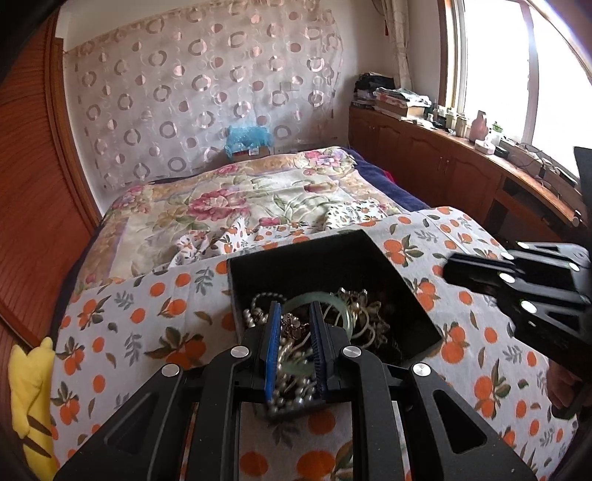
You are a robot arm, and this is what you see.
Question: What's the distance from my viewpoint to the circle-patterned curtain at <203, 85>?
Answer: around 51.4 in

Question: What's the distance from my viewpoint to the spot at <381, 151>?
Answer: around 64.6 in

Question: What's the distance from my viewpoint to the spot at <475, 349>?
Answer: around 6.3 in

Question: What's the distance from my viewpoint to the black box at <394, 302>?
Answer: around 6.7 in

